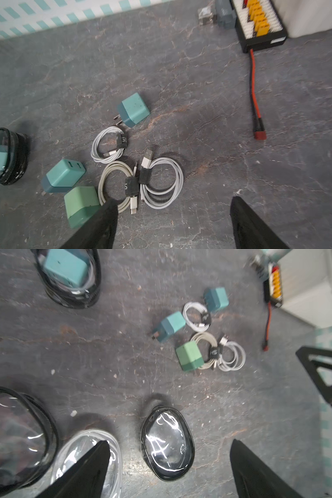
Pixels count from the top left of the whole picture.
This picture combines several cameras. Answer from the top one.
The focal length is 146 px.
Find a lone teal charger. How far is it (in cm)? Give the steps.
Pixel: (133, 110)
Edges: (120, 118), (144, 103)
Size in the image = √((144 − 120)² + (118 − 103)²) = 28 px
True size ≈ 4.7 cm
Depth = focal length × true size ÷ size in the image = 146 × 4.7 ÷ 28 = 24.5 cm
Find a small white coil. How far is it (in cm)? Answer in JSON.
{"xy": [107, 144], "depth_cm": 27.1}
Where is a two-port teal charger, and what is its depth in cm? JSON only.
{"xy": [64, 175], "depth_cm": 22.7}
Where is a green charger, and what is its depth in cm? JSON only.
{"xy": [81, 203], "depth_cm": 20.6}
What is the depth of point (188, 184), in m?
0.22
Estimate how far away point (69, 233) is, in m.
0.23
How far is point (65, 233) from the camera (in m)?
0.24
